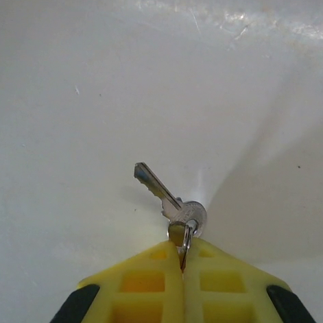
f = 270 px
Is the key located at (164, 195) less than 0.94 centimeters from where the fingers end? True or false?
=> False
